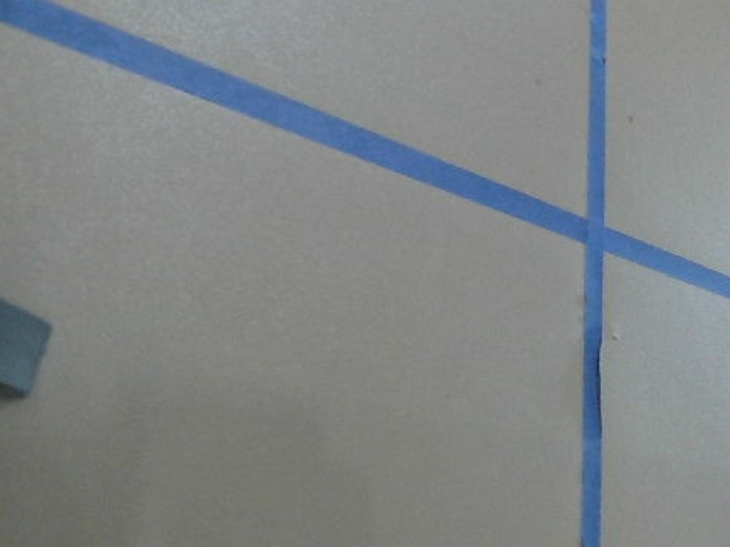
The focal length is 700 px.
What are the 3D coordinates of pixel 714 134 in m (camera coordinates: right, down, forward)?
(0.162, -0.065, 0.336)

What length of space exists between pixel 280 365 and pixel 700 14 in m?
0.289

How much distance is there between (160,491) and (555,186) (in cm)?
17.7

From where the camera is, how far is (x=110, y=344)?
0.529 feet

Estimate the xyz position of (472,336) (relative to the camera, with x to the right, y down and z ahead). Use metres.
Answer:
(0.034, 0.020, 0.227)

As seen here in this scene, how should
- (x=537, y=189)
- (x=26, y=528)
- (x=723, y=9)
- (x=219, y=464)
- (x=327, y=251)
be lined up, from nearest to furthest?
(x=26, y=528), (x=219, y=464), (x=327, y=251), (x=537, y=189), (x=723, y=9)

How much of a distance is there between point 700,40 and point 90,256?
30.9cm

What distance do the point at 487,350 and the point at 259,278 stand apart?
8.4cm

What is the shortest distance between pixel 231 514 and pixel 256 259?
65 mm

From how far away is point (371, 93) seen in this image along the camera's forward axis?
0.221 meters

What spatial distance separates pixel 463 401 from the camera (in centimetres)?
22.0

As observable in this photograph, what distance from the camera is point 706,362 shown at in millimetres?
299

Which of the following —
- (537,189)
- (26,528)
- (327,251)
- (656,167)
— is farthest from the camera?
(656,167)

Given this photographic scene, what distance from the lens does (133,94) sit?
6.90 inches

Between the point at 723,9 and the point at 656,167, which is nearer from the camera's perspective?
the point at 656,167

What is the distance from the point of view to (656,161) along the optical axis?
304mm

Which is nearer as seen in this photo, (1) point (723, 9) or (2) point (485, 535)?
(2) point (485, 535)

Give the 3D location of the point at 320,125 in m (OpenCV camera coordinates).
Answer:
(-0.013, -0.044, 0.207)

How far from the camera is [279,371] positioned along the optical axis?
0.185m

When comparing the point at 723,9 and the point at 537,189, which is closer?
the point at 537,189

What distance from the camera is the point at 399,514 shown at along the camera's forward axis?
199 mm

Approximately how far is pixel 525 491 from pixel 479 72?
14.4 cm

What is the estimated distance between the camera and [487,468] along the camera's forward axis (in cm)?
22.1
